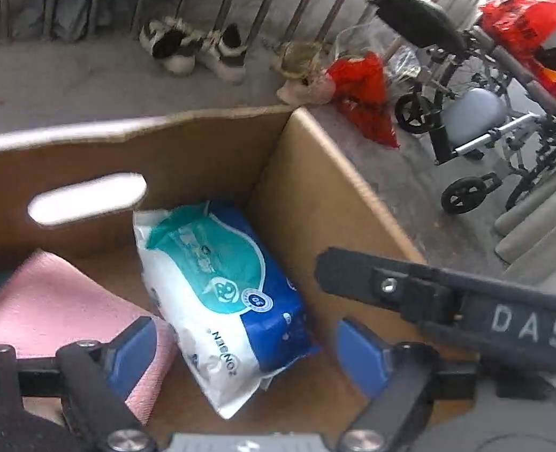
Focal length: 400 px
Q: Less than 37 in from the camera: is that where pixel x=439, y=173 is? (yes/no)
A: No.
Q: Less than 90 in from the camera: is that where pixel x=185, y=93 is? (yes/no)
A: Yes.
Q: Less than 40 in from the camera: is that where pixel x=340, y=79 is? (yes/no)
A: No.
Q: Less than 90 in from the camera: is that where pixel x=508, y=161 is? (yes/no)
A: Yes.
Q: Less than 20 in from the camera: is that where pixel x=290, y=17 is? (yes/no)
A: No.
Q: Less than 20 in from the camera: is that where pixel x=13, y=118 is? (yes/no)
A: No.
